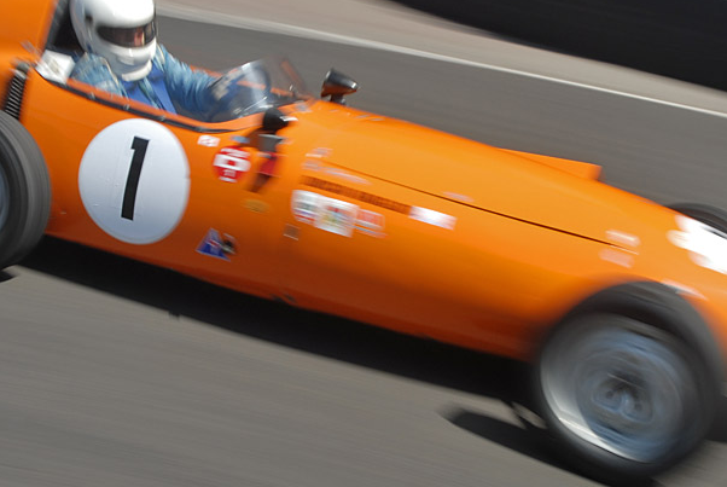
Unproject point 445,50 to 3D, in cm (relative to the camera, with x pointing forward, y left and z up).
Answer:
(1038, -68, 162)

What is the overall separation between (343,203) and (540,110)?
15.9ft

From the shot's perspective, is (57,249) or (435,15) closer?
(57,249)

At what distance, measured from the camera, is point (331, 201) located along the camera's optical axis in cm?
400

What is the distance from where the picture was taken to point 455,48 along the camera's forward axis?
34.6ft

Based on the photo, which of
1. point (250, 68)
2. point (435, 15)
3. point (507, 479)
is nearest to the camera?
point (507, 479)

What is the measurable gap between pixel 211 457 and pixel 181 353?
2.19 ft

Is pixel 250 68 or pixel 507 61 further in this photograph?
pixel 507 61

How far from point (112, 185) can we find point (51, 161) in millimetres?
268

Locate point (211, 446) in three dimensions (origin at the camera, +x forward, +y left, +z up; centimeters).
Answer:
(350, 43, -57)

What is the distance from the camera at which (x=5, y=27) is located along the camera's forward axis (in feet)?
15.3

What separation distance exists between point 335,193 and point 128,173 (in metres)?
0.75

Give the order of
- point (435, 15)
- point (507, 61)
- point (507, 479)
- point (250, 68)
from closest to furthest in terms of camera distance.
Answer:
point (507, 479) → point (250, 68) → point (507, 61) → point (435, 15)

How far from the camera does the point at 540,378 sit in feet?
12.2

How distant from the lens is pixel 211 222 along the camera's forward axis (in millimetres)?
4137

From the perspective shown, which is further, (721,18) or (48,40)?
(721,18)

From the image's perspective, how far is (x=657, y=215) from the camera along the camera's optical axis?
418 cm

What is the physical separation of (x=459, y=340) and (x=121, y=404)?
3.61 ft

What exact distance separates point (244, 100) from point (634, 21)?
735cm

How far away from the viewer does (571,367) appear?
3.71m

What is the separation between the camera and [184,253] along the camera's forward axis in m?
4.23

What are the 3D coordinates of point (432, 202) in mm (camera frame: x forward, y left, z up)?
(3971, -222, 132)

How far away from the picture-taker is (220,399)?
3784 millimetres
